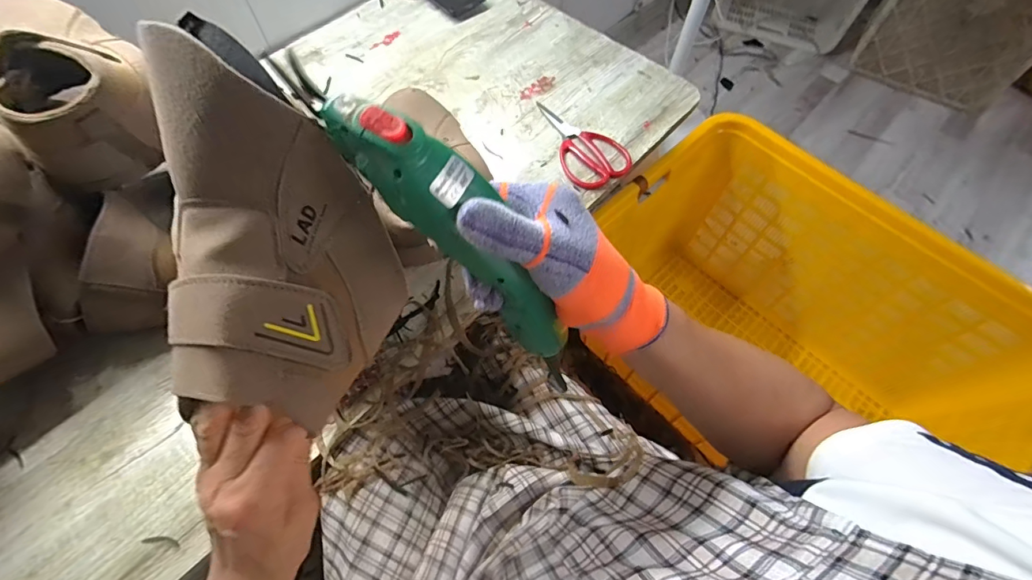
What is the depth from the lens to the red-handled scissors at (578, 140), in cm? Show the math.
Edge pixels: (538, 108), (631, 155)
Actual span across the line of sight ≈ 16.0 cm
Span in the image = √((631 − 538)² + (155 − 108)²) = 104 px
Focal length ≈ 460 px
Depth = focal length × actual span / span in the image = 460 × 16.0 / 104 = 70.8 cm
